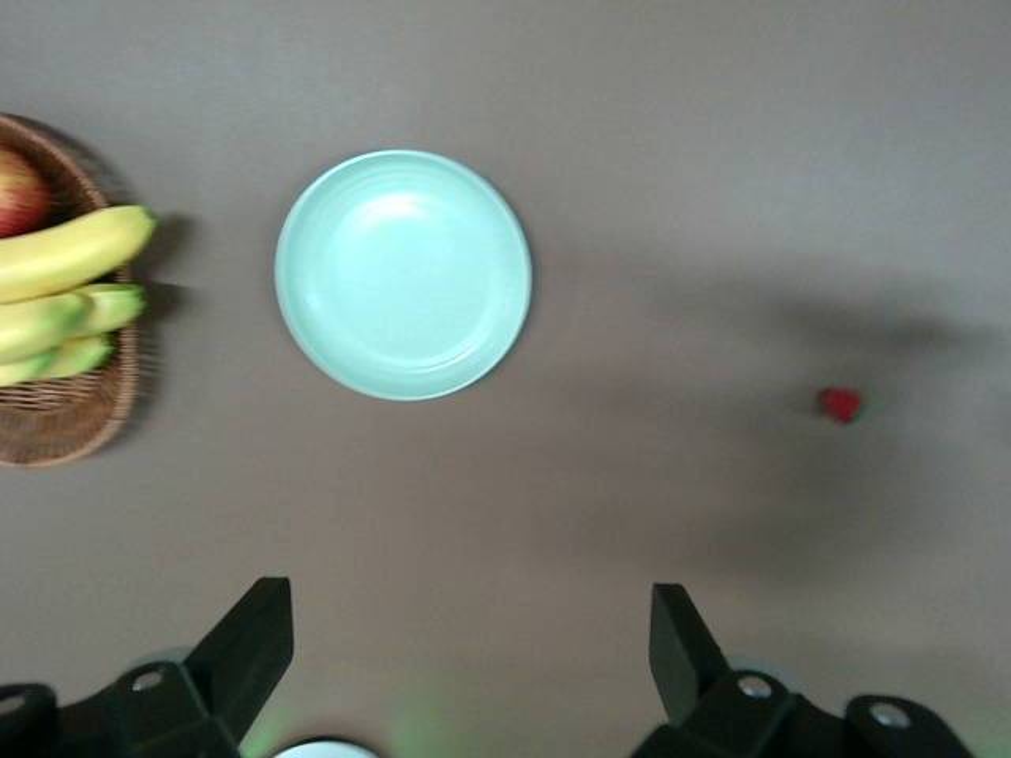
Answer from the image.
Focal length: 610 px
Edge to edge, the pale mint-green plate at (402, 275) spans 8.0 in.
